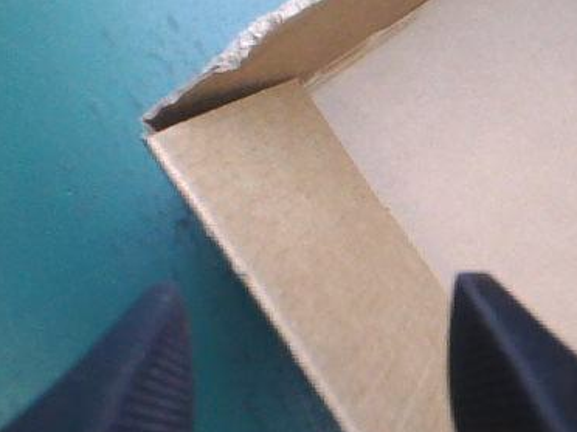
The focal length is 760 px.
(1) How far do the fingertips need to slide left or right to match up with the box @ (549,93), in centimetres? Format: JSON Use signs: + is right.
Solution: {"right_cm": 9.9}
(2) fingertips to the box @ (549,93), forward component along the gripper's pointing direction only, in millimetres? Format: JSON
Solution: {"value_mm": 199}
